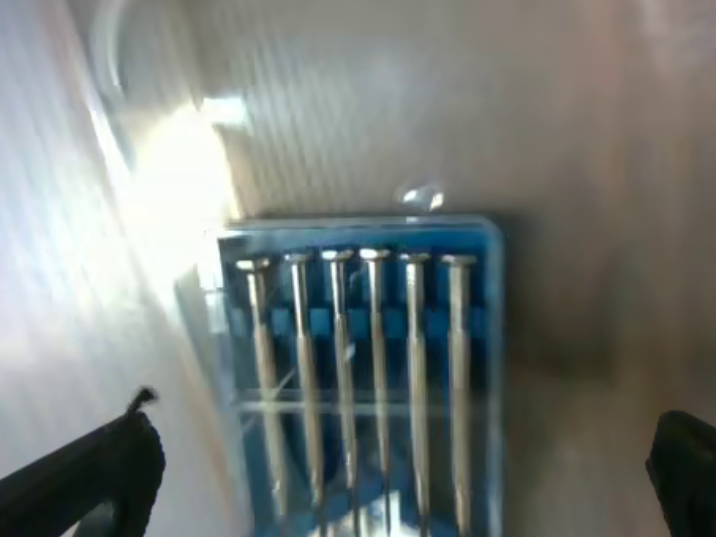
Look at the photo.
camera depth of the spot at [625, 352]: 0.133 m
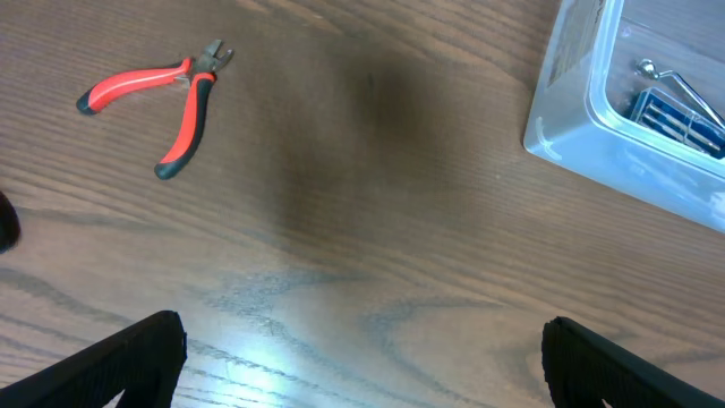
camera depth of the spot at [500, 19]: 0.317 m
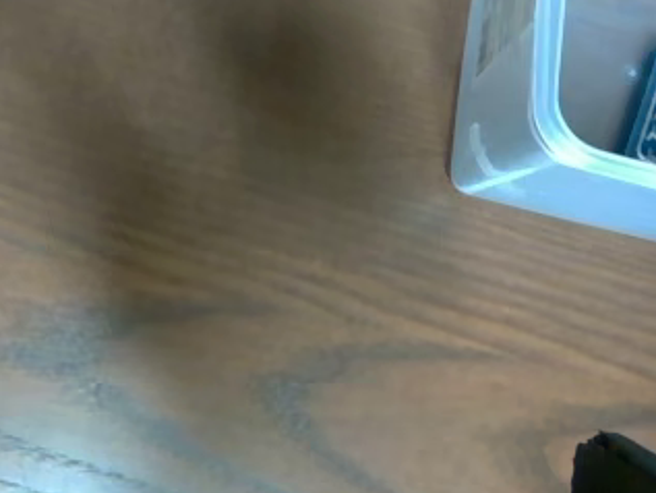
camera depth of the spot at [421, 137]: 0.311 m
